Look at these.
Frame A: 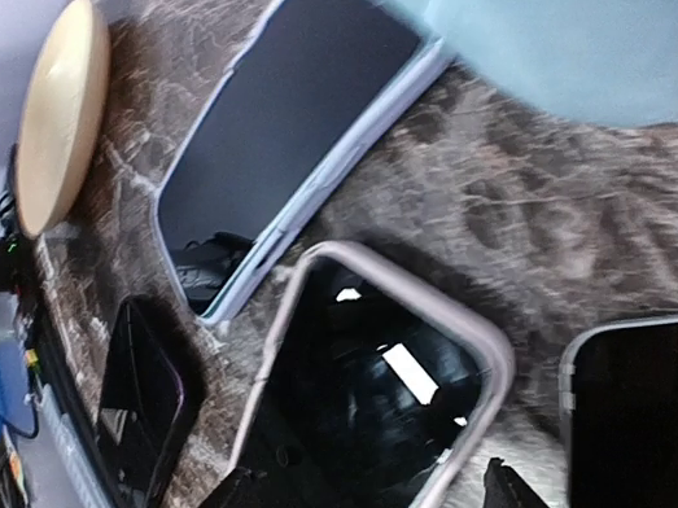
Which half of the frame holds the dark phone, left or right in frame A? left
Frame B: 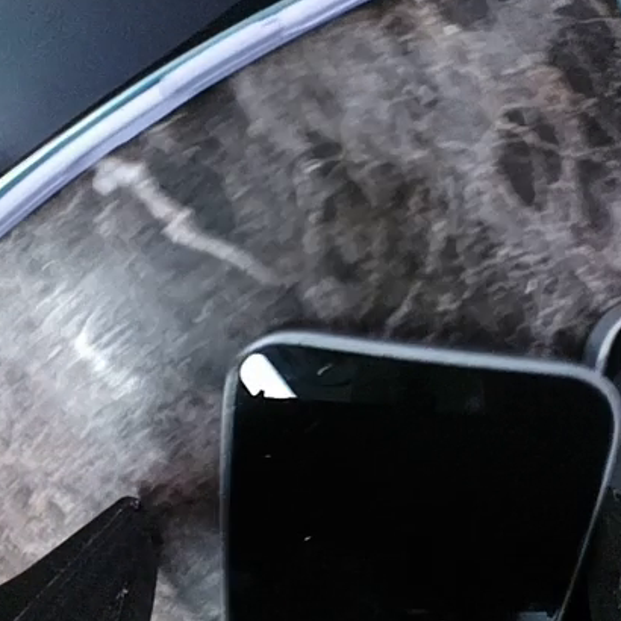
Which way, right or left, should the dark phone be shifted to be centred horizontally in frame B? left
